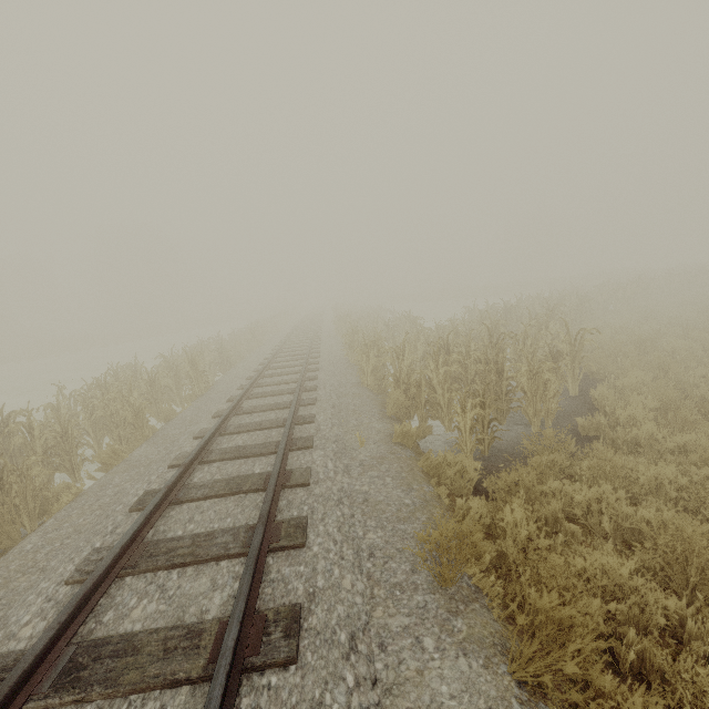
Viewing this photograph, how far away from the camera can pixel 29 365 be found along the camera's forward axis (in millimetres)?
33094

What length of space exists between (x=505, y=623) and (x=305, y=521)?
2.23 m

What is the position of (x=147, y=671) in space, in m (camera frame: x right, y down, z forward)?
(-1.54, 2.37, 2.65)

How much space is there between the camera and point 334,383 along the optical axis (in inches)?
425

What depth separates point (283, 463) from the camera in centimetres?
562

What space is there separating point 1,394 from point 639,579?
1175 inches

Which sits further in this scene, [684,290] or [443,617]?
[684,290]

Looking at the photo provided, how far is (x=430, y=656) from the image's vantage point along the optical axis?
273 centimetres

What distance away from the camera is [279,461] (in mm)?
5387

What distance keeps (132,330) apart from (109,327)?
33.5 feet

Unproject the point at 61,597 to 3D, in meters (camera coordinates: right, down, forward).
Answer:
(-2.91, 2.42, 3.52)

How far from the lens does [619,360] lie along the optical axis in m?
10.5

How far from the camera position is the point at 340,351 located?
16438mm

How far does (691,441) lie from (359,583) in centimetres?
565

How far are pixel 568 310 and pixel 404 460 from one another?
14111 mm

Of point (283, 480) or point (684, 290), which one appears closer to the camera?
point (283, 480)

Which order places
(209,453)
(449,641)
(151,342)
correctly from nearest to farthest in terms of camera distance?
(449,641) → (209,453) → (151,342)

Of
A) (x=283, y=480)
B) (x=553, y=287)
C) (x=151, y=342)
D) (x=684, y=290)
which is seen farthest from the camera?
(x=151, y=342)

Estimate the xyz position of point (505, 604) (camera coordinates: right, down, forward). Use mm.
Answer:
(1489, 2460, 3490)

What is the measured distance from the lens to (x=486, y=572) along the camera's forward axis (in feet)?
12.8

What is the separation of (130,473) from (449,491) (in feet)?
18.3

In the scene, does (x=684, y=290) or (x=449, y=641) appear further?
(x=684, y=290)
